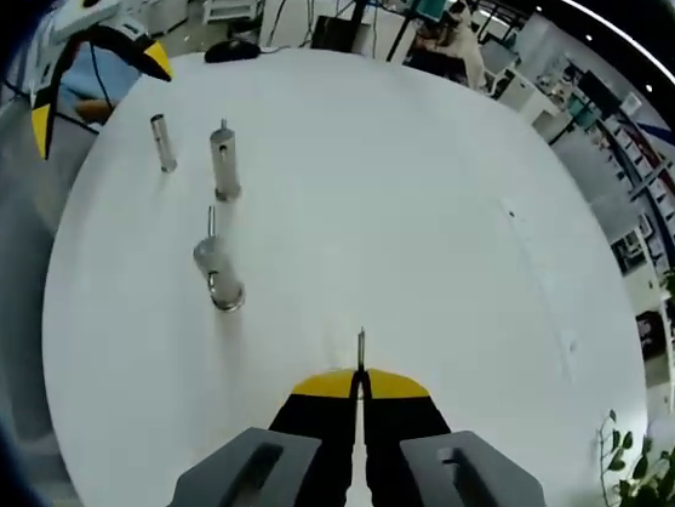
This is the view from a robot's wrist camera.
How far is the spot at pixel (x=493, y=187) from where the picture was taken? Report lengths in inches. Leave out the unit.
13.3
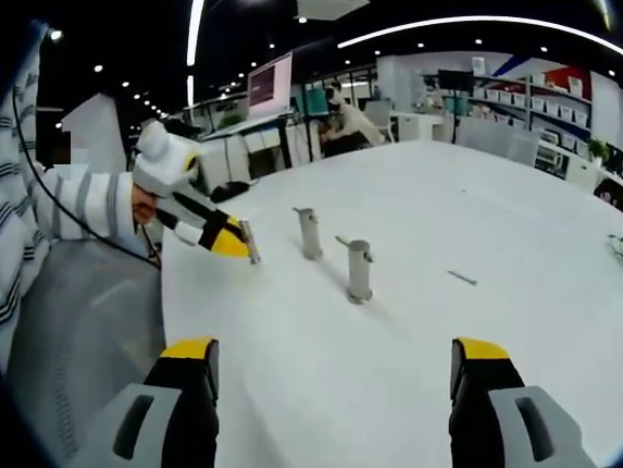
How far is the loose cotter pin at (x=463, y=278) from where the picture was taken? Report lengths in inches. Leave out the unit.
8.8
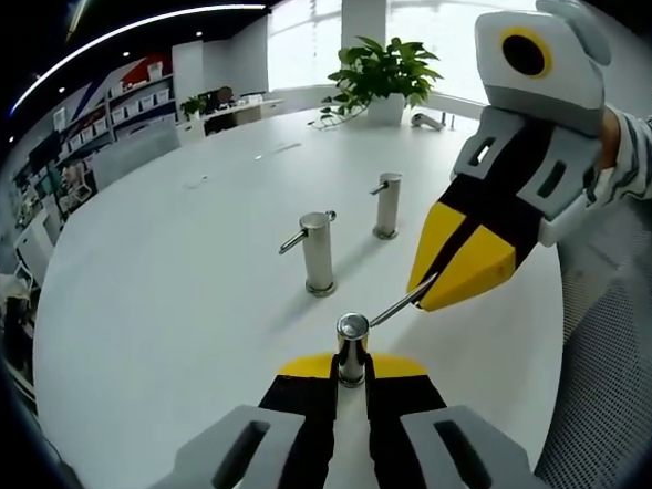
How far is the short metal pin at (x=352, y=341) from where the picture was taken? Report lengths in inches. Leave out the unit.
3.6
